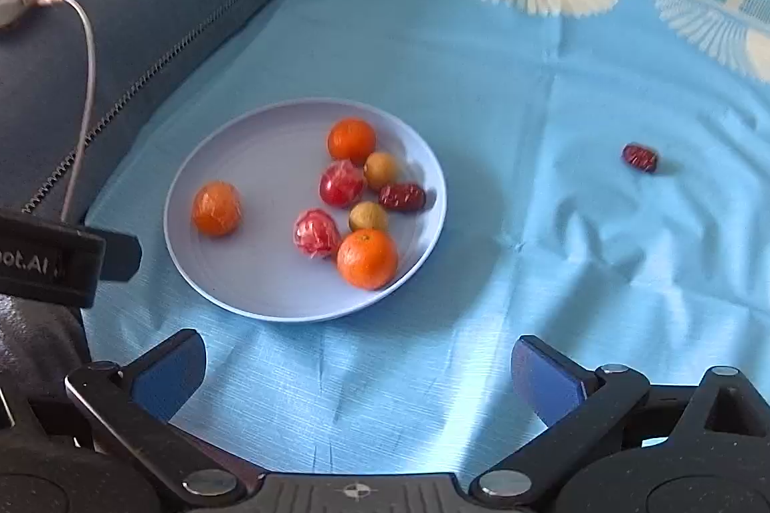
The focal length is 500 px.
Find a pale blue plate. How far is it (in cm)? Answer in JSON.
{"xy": [271, 154], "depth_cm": 39.3}
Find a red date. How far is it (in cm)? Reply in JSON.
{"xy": [402, 196], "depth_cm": 35.0}
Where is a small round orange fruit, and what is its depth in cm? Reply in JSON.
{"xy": [216, 204], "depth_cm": 34.0}
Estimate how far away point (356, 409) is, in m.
0.279
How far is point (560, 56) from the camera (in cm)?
46.8
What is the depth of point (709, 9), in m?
0.511
